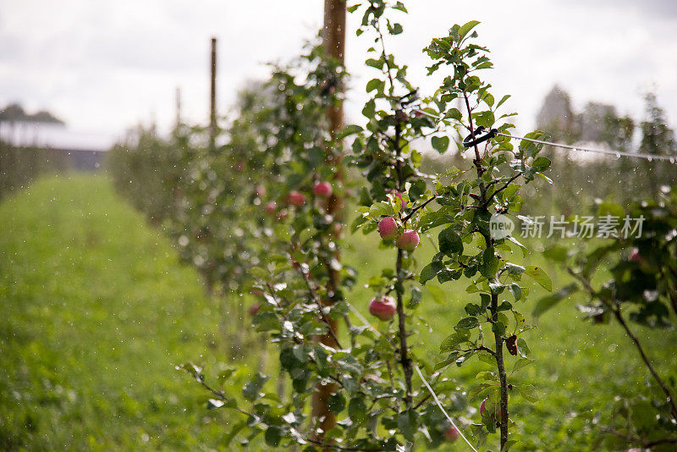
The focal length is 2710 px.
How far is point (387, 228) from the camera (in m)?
7.59
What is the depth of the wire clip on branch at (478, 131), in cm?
750.9
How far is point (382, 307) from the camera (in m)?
7.77
